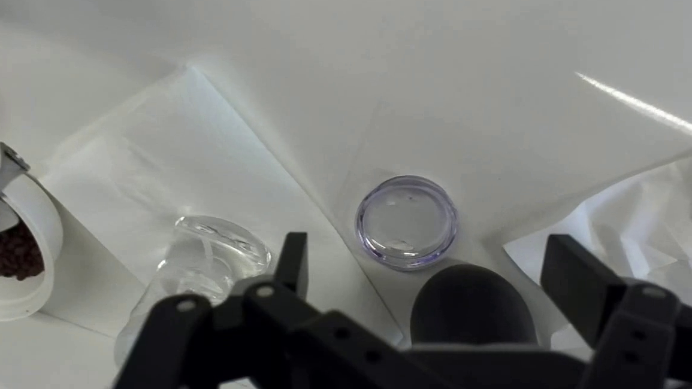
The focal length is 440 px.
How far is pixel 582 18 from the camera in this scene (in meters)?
0.267

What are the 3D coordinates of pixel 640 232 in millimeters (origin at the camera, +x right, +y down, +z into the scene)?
(212, 28, 320)

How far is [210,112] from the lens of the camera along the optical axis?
1.030 feet

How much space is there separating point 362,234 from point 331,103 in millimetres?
107

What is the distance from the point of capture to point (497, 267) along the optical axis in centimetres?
34.9

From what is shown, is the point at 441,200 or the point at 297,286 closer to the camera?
the point at 297,286

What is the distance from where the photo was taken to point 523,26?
10.69 inches

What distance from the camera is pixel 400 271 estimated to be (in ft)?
1.185

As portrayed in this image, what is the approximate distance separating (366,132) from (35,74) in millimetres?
248

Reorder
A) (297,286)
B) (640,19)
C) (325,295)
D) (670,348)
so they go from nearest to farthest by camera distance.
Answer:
(670,348) → (297,286) → (640,19) → (325,295)

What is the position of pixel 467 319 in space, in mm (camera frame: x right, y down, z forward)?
(76, 79, 276)

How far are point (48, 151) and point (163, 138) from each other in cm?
10.5

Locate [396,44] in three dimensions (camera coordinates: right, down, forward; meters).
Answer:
(0.033, -0.097, 0.285)

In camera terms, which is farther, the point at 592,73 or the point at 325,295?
the point at 325,295

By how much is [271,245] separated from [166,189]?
0.309ft

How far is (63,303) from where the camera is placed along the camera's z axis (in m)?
0.434

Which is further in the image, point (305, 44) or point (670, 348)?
point (305, 44)

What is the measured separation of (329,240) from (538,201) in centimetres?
16.0

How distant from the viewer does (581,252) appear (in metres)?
0.141

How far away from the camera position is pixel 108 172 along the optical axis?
1.134 feet

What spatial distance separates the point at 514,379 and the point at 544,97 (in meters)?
0.244

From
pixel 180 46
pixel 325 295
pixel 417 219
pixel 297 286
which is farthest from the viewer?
pixel 325 295

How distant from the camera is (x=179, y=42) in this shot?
0.300m
